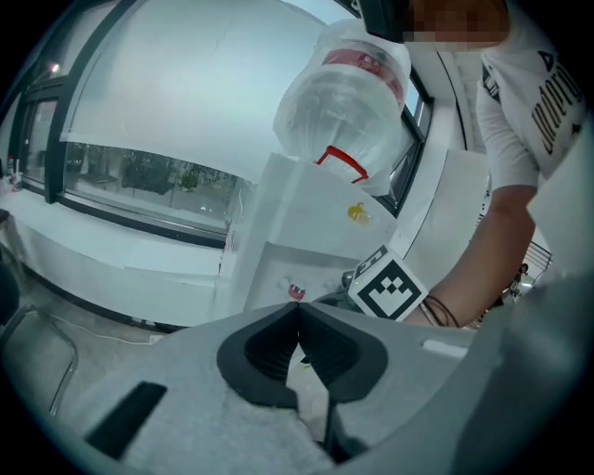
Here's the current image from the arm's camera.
How far does the camera sit from the spot at pixel 361,216 in millimeters? Digits only.
201

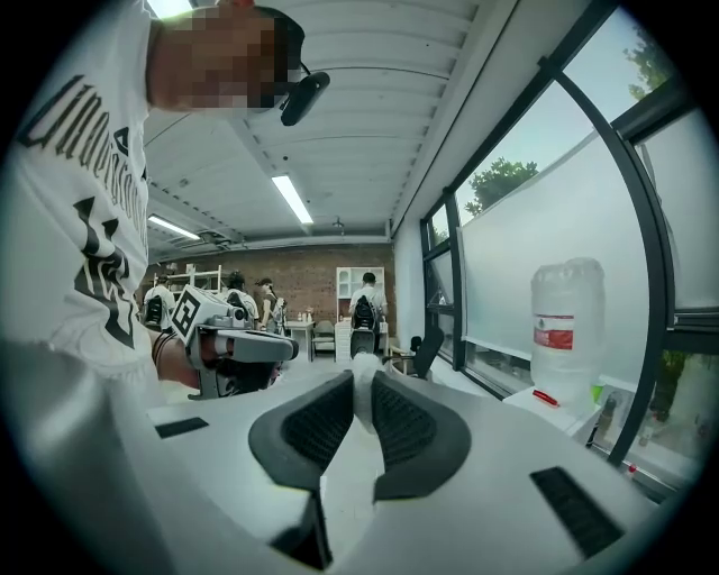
How far does the camera sit from the spot at pixel 303,346 in millimeters? Digits only.
3130

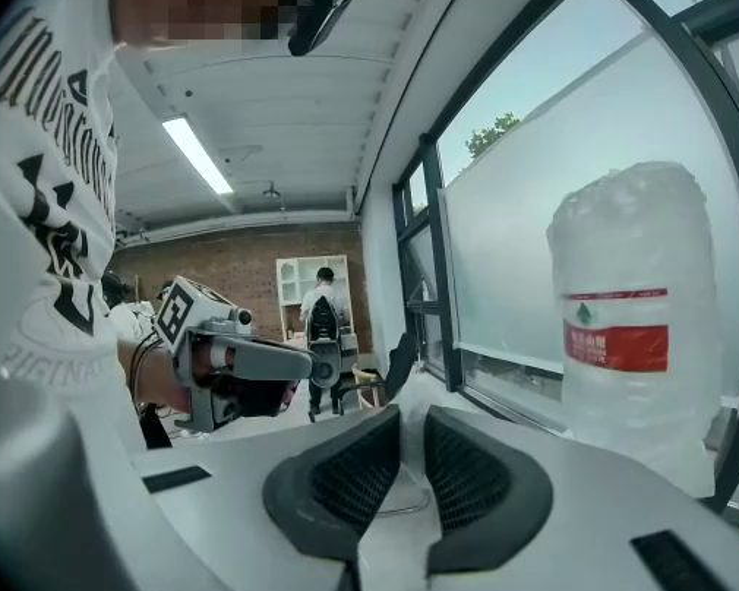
How far does the camera sit from the spot at pixel 376,386 in millimeters? Digits only.
1537

